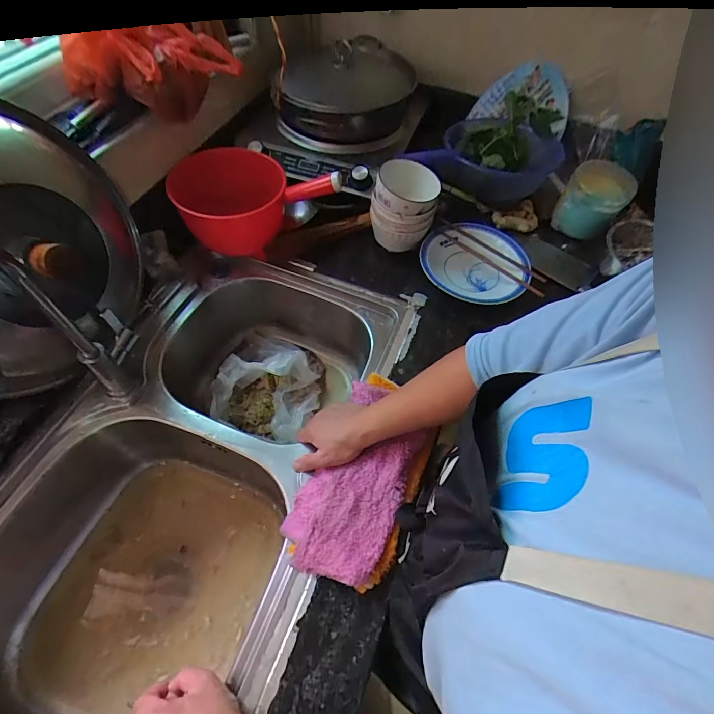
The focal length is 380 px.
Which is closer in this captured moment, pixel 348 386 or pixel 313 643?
pixel 313 643

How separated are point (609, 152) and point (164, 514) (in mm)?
1154

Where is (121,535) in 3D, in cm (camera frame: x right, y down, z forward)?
(-38.8, 29.4, 63.4)

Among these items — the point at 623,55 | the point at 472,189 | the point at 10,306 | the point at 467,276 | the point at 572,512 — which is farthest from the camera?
the point at 623,55

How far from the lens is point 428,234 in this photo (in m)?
0.754

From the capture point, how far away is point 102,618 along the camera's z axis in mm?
572

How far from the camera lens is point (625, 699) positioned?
13.9 centimetres

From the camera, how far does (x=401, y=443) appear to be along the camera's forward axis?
0.516 metres

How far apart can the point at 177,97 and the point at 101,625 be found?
2.726ft

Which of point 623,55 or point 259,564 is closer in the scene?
point 259,564

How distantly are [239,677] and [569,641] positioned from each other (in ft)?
1.341

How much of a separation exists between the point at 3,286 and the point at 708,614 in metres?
0.578

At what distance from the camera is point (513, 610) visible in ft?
0.636

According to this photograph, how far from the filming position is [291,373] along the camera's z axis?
72.2cm

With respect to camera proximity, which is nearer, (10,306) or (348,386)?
(10,306)

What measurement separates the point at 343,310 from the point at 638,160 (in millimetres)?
759

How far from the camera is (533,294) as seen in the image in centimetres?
67.6

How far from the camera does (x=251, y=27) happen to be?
74.5 cm

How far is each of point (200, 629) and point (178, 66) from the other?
0.849m

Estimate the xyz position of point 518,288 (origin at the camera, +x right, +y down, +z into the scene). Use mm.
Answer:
(289, -122, 688)

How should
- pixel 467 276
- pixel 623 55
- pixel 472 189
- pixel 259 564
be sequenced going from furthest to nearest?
pixel 623 55, pixel 472 189, pixel 467 276, pixel 259 564

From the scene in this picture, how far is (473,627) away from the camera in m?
0.220

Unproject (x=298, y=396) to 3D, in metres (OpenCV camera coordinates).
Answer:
(-0.112, 0.076, 0.737)
